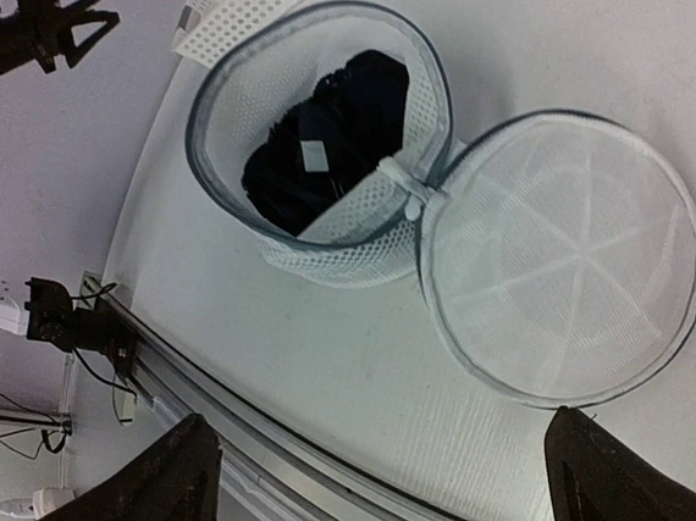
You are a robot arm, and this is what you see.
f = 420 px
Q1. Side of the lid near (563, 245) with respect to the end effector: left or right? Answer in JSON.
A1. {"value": "right"}

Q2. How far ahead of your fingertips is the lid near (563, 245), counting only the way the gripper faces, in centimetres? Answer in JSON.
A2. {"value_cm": 10.3}

